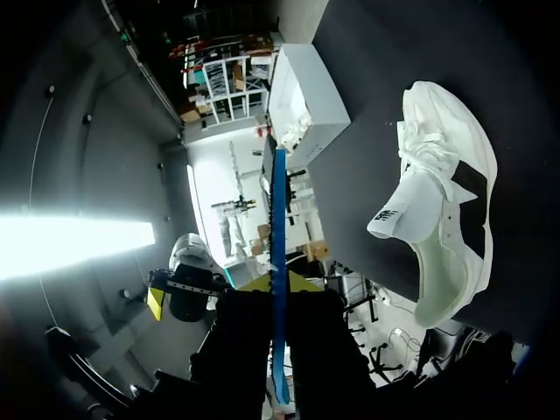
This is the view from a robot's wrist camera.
Measured from the camera, the point at [141, 268] is 2.4 m away.
The range from the camera to the point at [197, 150] is 4.6 m.
The depth offset of the point at [245, 112] relative to the point at [236, 172] is 0.7 m.
Measured from the camera, the farther of the point at [143, 240] and the point at [417, 286] is the point at [143, 240].
Measured in 3D, the distance from the point at [432, 170] to the point at [197, 150] is 5.3 m.
The estimated distance from the point at [417, 286] to the point at [245, 112] is 5.3 m.
